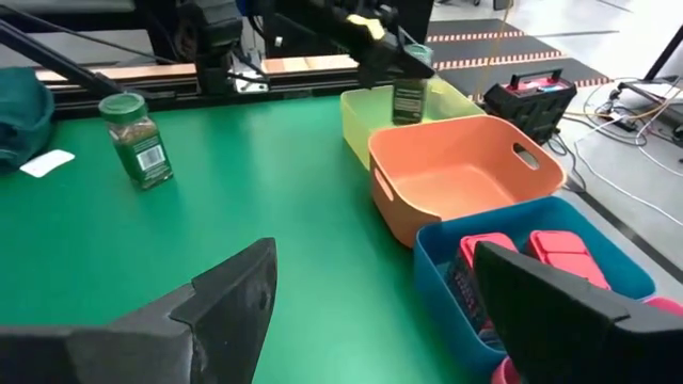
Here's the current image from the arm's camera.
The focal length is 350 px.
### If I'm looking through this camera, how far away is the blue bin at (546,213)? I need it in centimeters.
Maybe 38.2 cm.

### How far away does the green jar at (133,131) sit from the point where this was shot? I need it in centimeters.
Depth: 38.5 cm.

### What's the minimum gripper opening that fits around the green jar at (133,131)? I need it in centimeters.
roughly 5.0 cm

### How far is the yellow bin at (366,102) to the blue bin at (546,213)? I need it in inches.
Approximately 11.9 in.

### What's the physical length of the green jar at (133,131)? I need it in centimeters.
I'd put the green jar at (133,131) at 11.4 cm.

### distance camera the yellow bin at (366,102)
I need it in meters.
Approximately 0.545 m.

